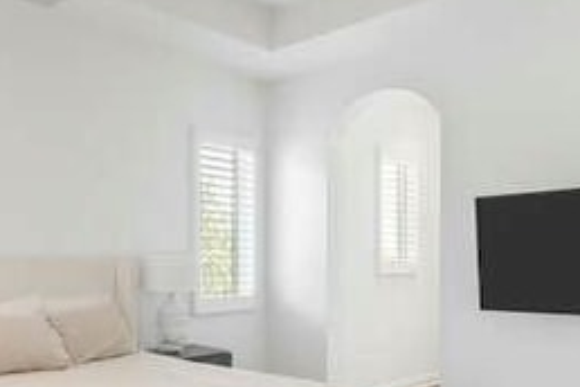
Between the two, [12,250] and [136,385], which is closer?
[136,385]

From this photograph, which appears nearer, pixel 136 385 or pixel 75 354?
pixel 136 385

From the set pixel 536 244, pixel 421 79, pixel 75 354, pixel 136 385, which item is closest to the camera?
pixel 136 385

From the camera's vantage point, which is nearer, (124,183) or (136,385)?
(136,385)

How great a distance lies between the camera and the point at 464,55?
4.59 meters

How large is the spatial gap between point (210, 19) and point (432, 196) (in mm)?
3346

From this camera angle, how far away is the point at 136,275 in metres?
4.29

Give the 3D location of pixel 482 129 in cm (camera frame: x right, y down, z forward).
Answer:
(121, -38, 447)

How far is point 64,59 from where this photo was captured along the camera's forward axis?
13.7ft

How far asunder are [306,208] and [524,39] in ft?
6.45

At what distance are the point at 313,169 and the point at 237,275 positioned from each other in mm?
1066

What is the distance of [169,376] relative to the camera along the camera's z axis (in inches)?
119

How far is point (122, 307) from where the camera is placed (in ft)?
13.6

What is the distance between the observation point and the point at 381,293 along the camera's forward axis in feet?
19.7

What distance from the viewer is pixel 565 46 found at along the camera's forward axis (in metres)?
4.18

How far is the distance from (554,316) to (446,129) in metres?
1.41

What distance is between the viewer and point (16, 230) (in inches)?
149

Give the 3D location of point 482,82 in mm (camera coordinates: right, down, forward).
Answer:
(1208, -685, 4496)

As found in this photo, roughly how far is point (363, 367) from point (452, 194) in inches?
75.2

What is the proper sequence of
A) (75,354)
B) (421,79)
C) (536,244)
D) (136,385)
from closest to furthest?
(136,385), (75,354), (536,244), (421,79)

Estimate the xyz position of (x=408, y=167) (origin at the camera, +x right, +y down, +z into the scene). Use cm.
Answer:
(111, -21, 656)

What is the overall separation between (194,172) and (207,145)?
0.29 meters

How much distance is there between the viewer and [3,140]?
12.4ft
